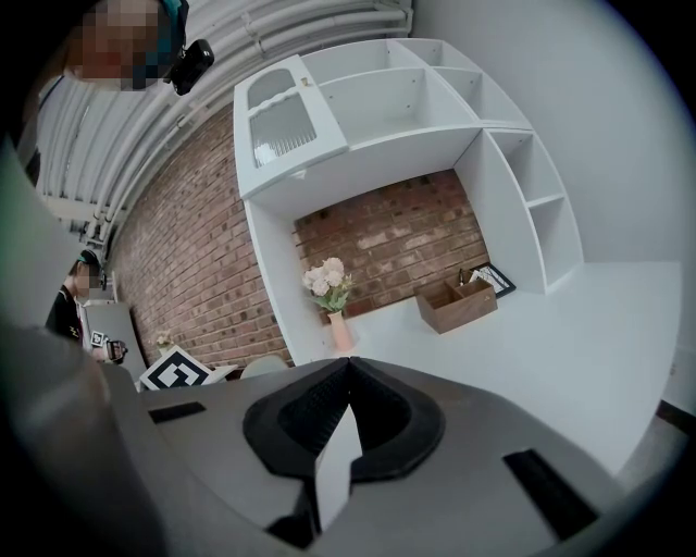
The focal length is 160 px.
Is the point at (330, 140) in front of the point at (367, 231), as seen from the camera? (yes/no) -> yes
When you look at this photo, can you tell me which of the two, the point at (450, 286) or the point at (255, 229), is positioned farther away from the camera that took it? Reply in plain English. -> As for the point at (450, 286) and the point at (255, 229), the farther away is the point at (450, 286).
From this vantage point, how far off is the point at (243, 374) in mm? Reply in plain English. -> The camera is separated from the point at (243, 374) by 589 mm.
From where this photo was taken, how far away is the point at (211, 316) in mm? Reply in plain English. -> Looking through the camera, the point at (211, 316) is about 751 mm away.
Is the point at (259, 172) at less than 200 mm from the camera? (yes/no) -> no
